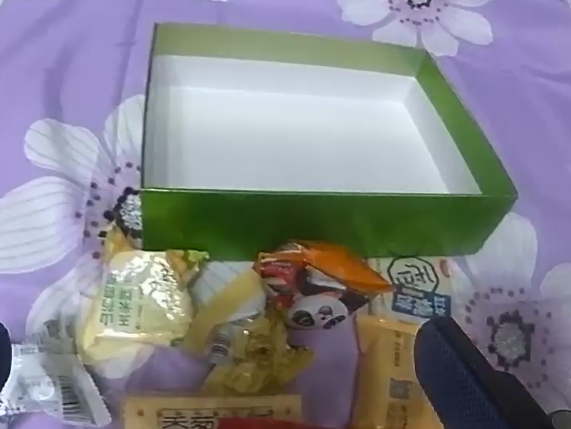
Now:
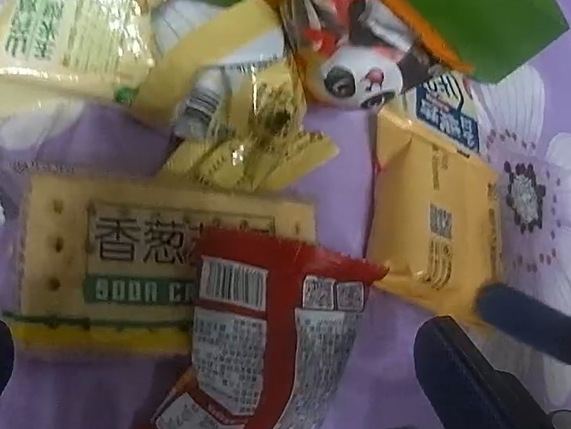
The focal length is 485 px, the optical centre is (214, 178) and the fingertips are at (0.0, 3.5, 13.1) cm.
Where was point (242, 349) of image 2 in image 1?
out of view
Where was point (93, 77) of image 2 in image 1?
[155, 334]
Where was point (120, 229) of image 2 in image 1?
[176, 422]
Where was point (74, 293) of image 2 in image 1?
out of view
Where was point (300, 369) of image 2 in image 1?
out of view
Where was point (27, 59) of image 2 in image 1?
[115, 326]
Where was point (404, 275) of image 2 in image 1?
out of view
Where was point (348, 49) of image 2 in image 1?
[303, 299]
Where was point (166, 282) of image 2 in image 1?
out of view
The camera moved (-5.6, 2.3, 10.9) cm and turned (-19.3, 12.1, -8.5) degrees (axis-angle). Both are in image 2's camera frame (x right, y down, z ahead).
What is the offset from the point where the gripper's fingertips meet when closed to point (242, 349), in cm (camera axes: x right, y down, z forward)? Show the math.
Match in image 1: out of view, so can't triangulate
Depth by eye: about 13.0 cm
Right of the camera: about 0.8 cm
Down from the camera: about 4.8 cm
From the fingertips = (right, down, depth) - fingertips = (0.8, 4.8, 13.0) - (0.0, 3.5, 13.1) = (0.8, 1.3, -0.1) cm
If I closed now, would that point be between the fingertips? maybe
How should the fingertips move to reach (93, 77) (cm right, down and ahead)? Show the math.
Match in image 1: (155, 334)
Lens distortion: too large to triangulate
Depth by eye: about 16.3 cm
Right of the camera: about -4.2 cm
Down from the camera: about -3.5 cm
From the fingertips = (right, down, depth) - fingertips = (-4.2, -3.5, 16.3) - (0.0, 3.5, 13.1) = (-4.2, -7.0, 3.2) cm
If I closed now, would that point be between the fingertips? no
